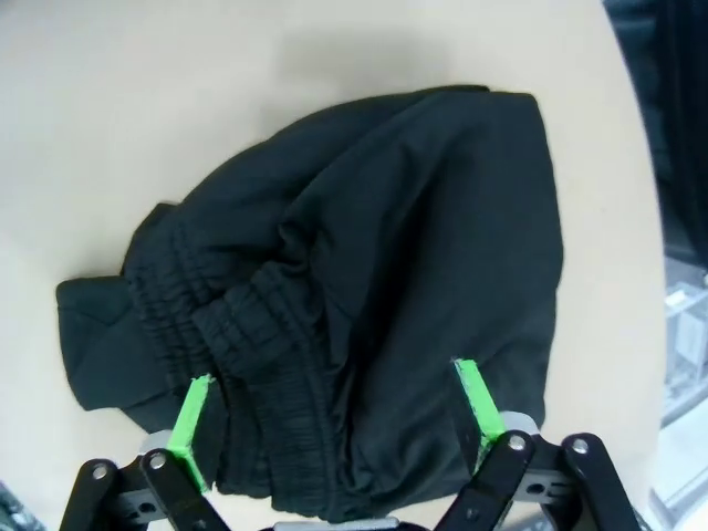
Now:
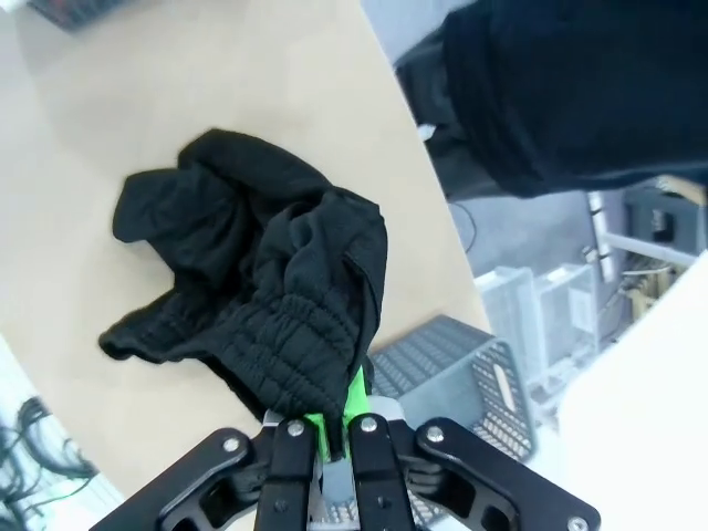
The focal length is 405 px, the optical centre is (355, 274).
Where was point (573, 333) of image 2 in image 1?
[675, 359]
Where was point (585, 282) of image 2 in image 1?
[700, 309]
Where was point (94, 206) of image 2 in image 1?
[37, 319]
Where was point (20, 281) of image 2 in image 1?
out of view
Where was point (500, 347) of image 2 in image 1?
out of view
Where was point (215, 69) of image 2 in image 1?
[242, 33]
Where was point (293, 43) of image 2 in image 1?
out of view
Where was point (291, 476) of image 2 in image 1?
on the gripper
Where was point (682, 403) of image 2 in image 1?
out of view
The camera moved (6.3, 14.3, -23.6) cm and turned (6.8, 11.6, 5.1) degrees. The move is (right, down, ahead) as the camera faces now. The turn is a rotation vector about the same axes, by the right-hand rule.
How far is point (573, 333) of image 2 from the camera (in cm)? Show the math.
In image 1: (675, 359)
Lens distortion: too large to triangulate
Depth ≈ 181.5 cm
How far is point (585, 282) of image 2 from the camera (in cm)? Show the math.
In image 1: (700, 309)
Lens distortion: too large to triangulate
Depth ≈ 161.8 cm
